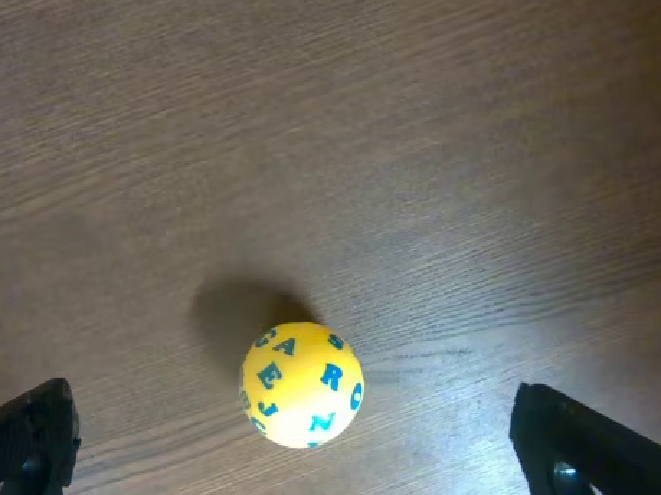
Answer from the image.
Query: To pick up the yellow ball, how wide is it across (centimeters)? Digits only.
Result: 6.3
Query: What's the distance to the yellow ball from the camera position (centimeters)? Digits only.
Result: 22.7
